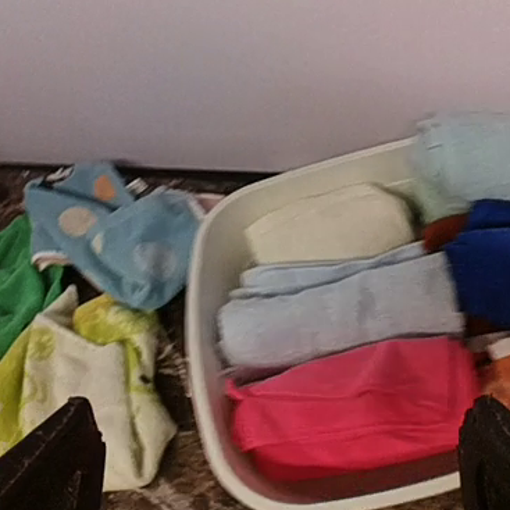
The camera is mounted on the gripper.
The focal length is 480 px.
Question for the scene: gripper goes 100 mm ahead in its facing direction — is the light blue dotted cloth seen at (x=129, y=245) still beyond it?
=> Yep.
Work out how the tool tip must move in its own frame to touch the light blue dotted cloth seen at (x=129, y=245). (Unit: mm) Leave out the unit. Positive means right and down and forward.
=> [-141, 148, 303]
